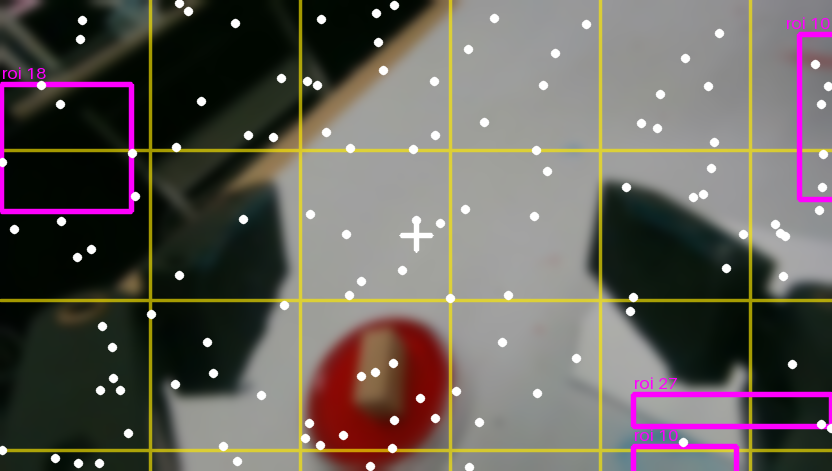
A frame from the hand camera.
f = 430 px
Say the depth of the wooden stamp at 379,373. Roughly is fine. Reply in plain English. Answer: Along the camera's viewing axis, the wooden stamp at 379,373 is 18 centimetres out.
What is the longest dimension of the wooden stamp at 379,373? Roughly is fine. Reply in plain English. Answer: The longest visible dimension of the wooden stamp at 379,373 is 4 centimetres.
